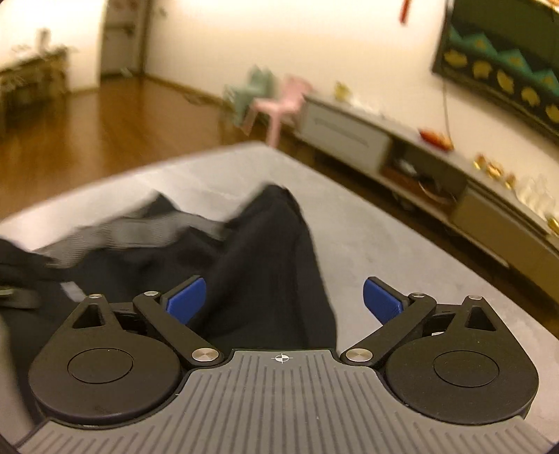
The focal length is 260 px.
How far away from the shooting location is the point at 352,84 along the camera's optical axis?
5.518 feet

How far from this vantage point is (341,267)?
13.44 inches

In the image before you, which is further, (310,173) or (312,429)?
(310,173)

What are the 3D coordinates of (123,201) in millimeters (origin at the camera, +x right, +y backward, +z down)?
(-253, -351, -32)

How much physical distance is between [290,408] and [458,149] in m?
1.75

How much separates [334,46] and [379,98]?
56.2 centimetres

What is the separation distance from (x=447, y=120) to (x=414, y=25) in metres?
0.69

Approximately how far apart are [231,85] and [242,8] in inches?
36.12

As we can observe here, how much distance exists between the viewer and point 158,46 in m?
3.43

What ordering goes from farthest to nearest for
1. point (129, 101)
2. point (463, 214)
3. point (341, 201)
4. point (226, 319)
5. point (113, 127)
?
1. point (129, 101)
2. point (113, 127)
3. point (463, 214)
4. point (341, 201)
5. point (226, 319)

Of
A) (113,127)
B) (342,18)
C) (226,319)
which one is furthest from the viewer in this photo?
(113,127)

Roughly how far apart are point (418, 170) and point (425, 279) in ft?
4.38

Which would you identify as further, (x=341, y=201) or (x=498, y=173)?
(x=498, y=173)

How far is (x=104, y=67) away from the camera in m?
3.45

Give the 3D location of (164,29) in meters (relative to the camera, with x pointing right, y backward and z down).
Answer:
(-2.056, -3.176, -3.268)

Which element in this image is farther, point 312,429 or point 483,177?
point 483,177

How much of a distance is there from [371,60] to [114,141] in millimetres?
1982

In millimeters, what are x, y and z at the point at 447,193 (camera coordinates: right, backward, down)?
(973, -1344, -170)

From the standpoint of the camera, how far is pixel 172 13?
287.6 centimetres

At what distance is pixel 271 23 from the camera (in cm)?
191.8

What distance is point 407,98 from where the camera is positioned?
1453 millimetres

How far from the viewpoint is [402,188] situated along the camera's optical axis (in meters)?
1.36

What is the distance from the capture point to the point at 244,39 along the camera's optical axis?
2.20m
